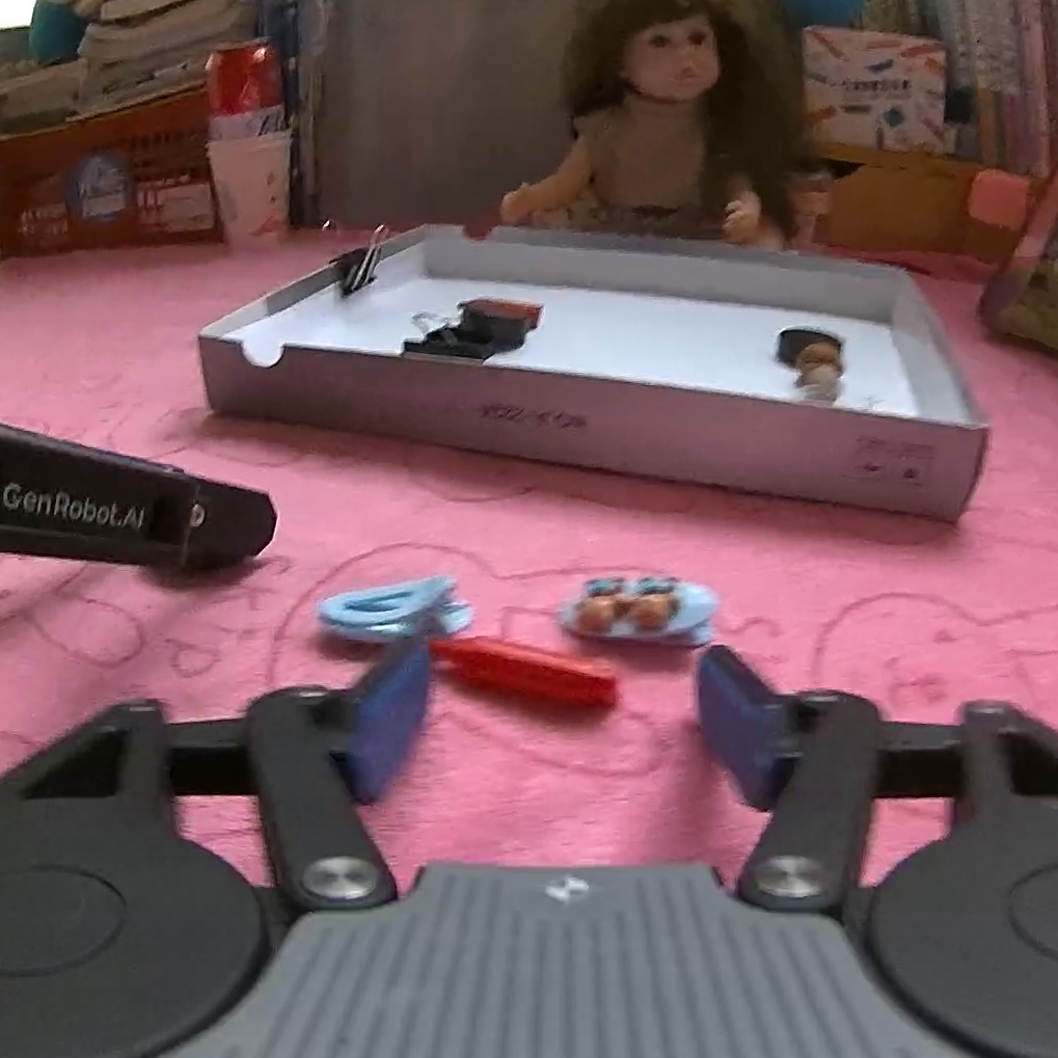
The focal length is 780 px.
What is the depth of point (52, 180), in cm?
67.1
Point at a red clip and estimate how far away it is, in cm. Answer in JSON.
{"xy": [527, 673], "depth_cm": 17.3}
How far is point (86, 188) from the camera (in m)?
0.668
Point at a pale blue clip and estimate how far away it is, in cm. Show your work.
Location: (392, 611)
Opposite edges: (320, 626), (464, 602)
Apparent size = √((464 - 320)² + (626 - 602)²) = 146 px
Actual size ≈ 3.8 cm
Distance from the camera = focal length · actual size / apparent size = 780 · 3.8 / 146 = 20.3 cm
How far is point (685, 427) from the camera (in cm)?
25.1
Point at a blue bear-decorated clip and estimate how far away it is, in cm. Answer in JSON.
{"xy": [642, 611], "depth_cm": 18.6}
